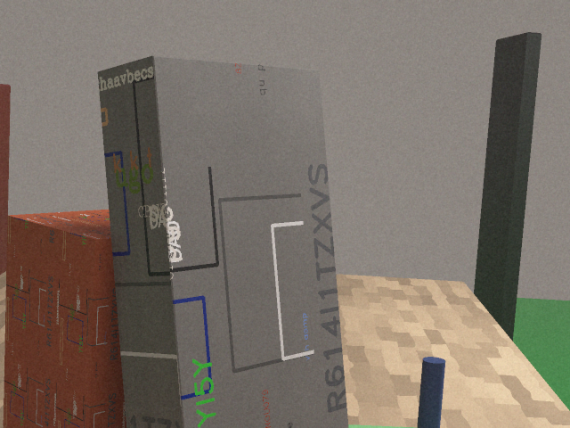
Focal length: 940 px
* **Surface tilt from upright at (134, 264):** 0 degrees
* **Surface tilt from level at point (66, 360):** 90 degrees
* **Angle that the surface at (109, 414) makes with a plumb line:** 0 degrees
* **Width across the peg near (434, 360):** 1.4 centimeters
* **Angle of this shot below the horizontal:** 8 degrees
